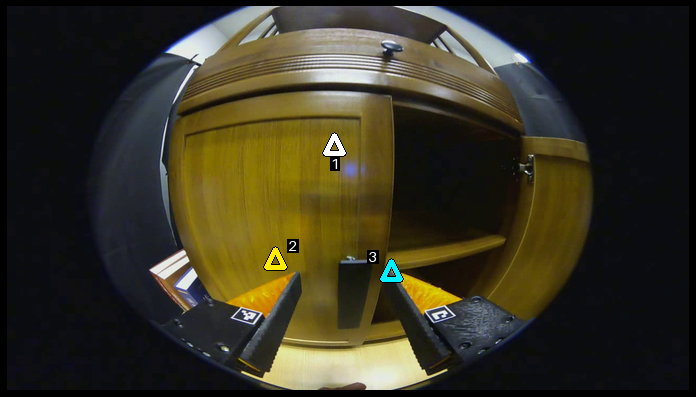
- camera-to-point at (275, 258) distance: 0.168 m
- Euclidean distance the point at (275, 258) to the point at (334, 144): 0.148 m
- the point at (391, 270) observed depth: 0.140 m
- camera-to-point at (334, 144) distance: 0.143 m
